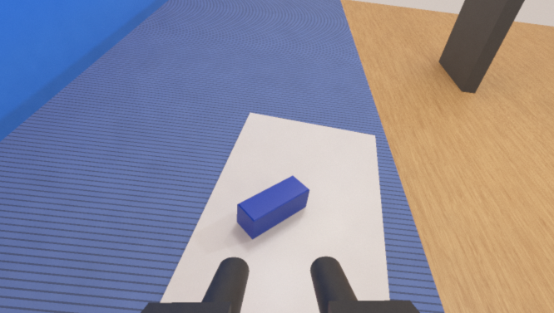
what depth is the block at <272, 206> at
Roughly 360 mm
Quick check: how far is the block at <272, 206> from the spot at <271, 174>?
Roughly 92 mm
The spot at <271, 174> or the spot at <394, 127>, farther from camera?
The spot at <394, 127>
Judging from the image, how far is the spot at <234, 235> from the spot at <100, 288>?
Roughly 135 mm
How far away from the viewer does the spot at <12, 207> sit?
Roughly 370 mm
